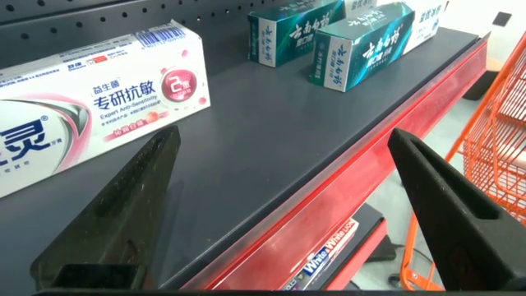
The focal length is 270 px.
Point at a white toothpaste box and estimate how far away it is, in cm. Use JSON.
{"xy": [94, 95], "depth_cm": 19.2}
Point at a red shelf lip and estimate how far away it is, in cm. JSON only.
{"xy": [260, 263], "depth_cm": 17.9}
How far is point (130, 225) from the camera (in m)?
0.080
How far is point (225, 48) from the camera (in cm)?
34.5
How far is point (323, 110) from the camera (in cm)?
26.4
